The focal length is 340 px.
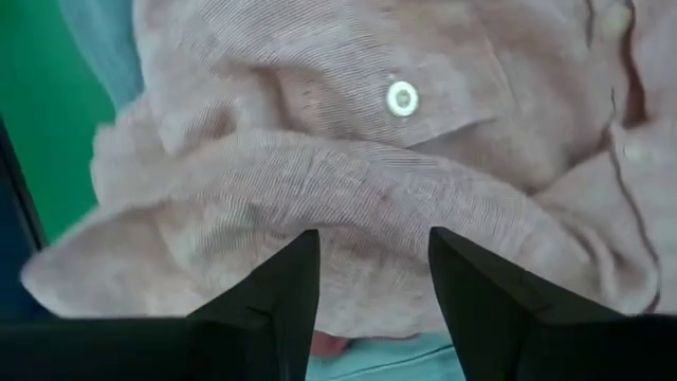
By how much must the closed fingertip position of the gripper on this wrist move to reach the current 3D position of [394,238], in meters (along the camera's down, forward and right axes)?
(0.000, 0.024, 0.012)

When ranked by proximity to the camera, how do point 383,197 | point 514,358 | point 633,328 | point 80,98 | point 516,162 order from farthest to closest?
1. point 80,98
2. point 516,162
3. point 383,197
4. point 514,358
5. point 633,328

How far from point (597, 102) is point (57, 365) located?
21.3 centimetres

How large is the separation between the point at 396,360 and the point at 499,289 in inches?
6.02

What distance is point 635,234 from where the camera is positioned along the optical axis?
150 mm

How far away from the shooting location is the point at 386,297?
0.478 feet

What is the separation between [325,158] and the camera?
4.96 inches

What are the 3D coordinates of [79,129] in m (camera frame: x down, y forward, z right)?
(-0.047, 0.262, -0.198)

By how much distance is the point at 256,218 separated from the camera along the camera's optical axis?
12.9 cm

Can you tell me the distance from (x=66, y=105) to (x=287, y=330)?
284mm

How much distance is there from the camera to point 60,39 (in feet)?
0.804

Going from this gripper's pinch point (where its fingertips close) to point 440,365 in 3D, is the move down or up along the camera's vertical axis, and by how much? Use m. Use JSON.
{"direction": "down", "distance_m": 0.080}

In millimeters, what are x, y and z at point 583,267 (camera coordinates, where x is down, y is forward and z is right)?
(33, 147, 106)

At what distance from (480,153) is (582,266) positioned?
0.065 m

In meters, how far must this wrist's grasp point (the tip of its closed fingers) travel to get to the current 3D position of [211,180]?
0.065

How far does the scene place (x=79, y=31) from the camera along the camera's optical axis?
203 millimetres

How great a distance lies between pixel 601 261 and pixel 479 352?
10.9 centimetres

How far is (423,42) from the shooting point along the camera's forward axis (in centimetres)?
14.8

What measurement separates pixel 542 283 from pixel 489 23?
0.126 metres

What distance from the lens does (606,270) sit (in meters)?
0.146

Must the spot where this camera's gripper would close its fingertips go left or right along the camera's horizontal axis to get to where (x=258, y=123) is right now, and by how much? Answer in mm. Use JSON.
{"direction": "left", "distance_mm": 44}

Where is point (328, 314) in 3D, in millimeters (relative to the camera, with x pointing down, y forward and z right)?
(55, 151, -4)

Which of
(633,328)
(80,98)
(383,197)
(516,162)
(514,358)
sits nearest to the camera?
(633,328)

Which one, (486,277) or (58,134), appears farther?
(58,134)

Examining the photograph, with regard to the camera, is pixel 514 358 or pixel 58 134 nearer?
pixel 514 358

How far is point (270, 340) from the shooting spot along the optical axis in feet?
0.206

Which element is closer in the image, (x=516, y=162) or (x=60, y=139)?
(x=516, y=162)
